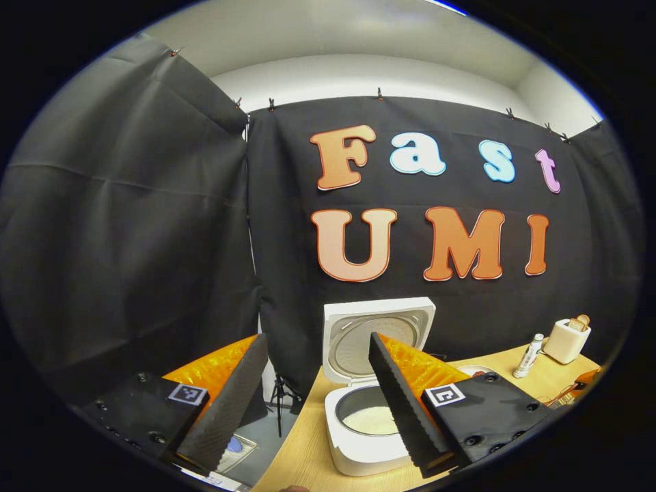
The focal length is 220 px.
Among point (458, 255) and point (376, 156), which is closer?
point (458, 255)

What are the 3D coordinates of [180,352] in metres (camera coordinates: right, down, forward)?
(-0.418, 0.350, 0.450)

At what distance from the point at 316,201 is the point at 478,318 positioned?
90.4 cm

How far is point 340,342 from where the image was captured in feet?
1.344

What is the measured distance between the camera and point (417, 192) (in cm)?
79.3

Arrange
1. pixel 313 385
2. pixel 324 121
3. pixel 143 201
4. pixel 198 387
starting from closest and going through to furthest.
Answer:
pixel 198 387, pixel 143 201, pixel 313 385, pixel 324 121

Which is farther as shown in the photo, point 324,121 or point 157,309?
point 324,121

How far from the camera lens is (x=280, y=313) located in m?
0.960

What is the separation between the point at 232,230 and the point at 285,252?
0.257 m

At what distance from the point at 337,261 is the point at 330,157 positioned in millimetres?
508

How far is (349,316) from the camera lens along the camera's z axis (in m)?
0.386

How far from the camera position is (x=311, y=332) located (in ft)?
3.156

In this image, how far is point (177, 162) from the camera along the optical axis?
1.634ft

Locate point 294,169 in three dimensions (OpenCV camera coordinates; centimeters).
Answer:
(-14.8, -40.0, 93.6)

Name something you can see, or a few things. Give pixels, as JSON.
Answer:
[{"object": "rice cooker", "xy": [369, 437]}]

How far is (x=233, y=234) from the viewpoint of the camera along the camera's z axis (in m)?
0.821

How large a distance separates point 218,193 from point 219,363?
78.6 cm

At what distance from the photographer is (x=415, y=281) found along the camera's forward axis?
2.597 ft
